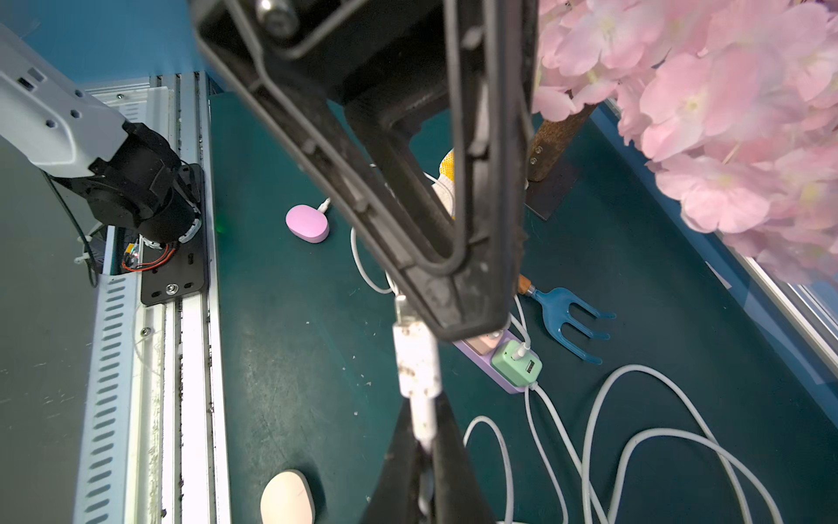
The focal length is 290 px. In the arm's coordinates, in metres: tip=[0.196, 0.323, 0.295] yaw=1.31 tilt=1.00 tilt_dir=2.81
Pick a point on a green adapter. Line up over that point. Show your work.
Green adapter: at (522, 370)
Going straight down, the gripper lands at: (421, 412)
Error right in the image ≈ 0.132 m
Error up in the image ≈ 0.050 m
Image right, in the arm's axes = (cos(yaw), sin(yaw)) = (cos(1.31), sin(1.31)) = (0.258, 0.966)
Image up, in the arm's axes = (-sin(yaw), cos(yaw)) = (-0.966, 0.258)
Move = error right × image right + error up × image up = 0.132 × (0.258, 0.966) + 0.050 × (-0.966, 0.258) = (-0.014, 0.140) m
New position = tip + move = (0.196, 0.323) + (-0.014, 0.140) = (0.182, 0.463) m
Distance to move = √((-0.014)² + 0.140²) = 0.141 m
Lined up before the move (within 0.02 m)? 0.141 ≥ 0.02, so no
